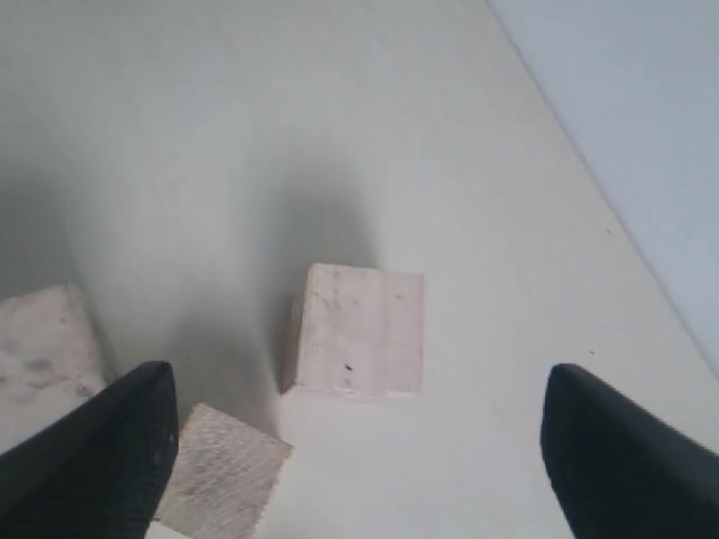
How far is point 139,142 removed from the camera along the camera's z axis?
0.337m

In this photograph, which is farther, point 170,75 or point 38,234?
point 170,75

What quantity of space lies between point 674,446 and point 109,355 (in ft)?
0.902

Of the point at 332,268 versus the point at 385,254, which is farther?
the point at 385,254

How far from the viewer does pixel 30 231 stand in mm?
307

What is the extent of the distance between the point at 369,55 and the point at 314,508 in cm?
29.7

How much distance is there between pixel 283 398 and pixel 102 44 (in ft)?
0.810

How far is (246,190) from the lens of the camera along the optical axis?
0.344m

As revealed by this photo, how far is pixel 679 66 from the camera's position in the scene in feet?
1.061

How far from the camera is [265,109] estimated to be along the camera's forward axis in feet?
1.195

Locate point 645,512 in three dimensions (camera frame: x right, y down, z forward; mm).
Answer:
(42, 35, 84)

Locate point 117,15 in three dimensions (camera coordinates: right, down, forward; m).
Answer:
(-0.156, -0.164, 0.359)

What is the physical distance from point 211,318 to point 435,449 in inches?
5.79

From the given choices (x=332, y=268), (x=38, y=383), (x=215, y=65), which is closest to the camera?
(x=38, y=383)

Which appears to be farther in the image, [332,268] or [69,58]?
[69,58]

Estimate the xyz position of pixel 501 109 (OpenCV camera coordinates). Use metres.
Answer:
(0.105, -0.119, 0.413)

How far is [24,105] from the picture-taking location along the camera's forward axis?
1.075 ft

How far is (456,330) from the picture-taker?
1.152 ft

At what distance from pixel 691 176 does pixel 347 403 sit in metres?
0.249

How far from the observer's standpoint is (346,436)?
0.315 meters

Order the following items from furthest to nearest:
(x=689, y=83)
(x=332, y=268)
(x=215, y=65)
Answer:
(x=215, y=65) → (x=689, y=83) → (x=332, y=268)

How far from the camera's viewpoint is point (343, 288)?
0.905 feet

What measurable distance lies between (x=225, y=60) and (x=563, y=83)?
24.0cm
